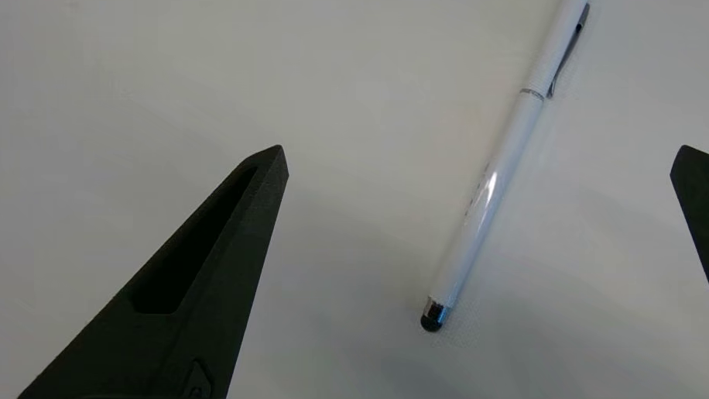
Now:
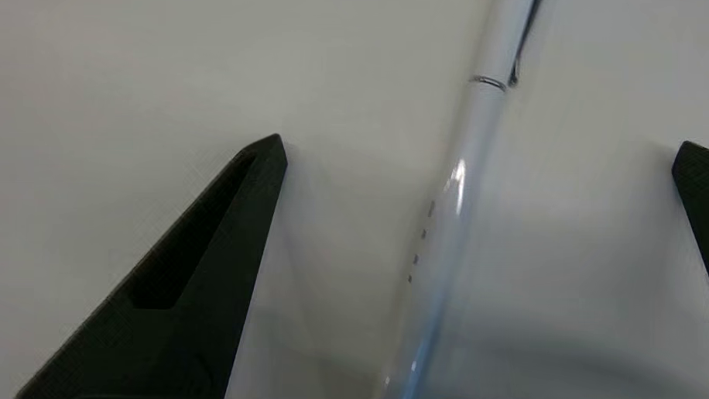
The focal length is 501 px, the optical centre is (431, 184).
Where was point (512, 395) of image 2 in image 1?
[517, 331]
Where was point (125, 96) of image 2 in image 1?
[309, 123]
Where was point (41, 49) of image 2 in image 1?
[267, 93]
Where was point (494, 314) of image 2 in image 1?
[512, 278]
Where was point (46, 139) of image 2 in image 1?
[263, 144]
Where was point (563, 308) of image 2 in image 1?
[557, 281]
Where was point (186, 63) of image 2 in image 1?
[345, 108]
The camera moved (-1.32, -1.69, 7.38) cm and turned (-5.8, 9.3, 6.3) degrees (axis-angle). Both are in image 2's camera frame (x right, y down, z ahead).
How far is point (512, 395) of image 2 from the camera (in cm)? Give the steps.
Match in image 1: (517, 331)
Lens distortion: small
Without the rotation = (517, 331) rotated by (5.8, -9.3, -6.3) degrees = (446, 270)
Parallax in y = 270 - 395 = -125 px
Pixels from centre = 270 - 184 = 86 px
Depth = (focal length · move down - pixels from centre · move ahead) / parallax = (501 · (-1.69) - 86 · 7.38) / (-125) = (-846.69 - 634.68) / (-125) = -1481.37 / (-125) = 11.9 cm
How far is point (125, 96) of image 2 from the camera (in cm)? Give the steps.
Match in image 1: (309, 123)
Lens distortion: small
Without the rotation = (309, 123) rotated by (5.8, -9.3, -6.3) degrees = (206, 85)
Parallax in x = 206 - 125 = 81 px
Pixels from centre = 206 - 431 = -225 px
Depth = (focal length · move right - pixels from centre · move ahead) / parallax = (501 · (-1.32) - (-225) · 7.38) / 81 = (-661.32 - (-1660.5)) / 81 = 999.18 / 81 = 12.3 cm
